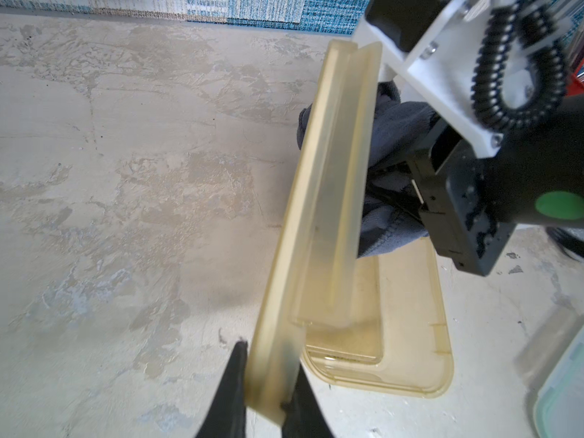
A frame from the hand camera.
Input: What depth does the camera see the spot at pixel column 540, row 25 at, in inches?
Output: Approx. 3.8 inches.
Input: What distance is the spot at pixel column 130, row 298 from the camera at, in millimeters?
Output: Approx. 202 millimeters.
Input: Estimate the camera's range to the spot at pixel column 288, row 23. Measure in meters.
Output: Approx. 0.427 meters.
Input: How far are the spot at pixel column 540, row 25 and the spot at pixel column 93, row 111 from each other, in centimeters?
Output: Approx. 35.5 centimeters.
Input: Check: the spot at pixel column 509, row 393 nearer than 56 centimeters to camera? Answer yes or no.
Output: Yes.
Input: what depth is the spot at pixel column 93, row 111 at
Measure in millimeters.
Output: Approx. 254 millimeters.
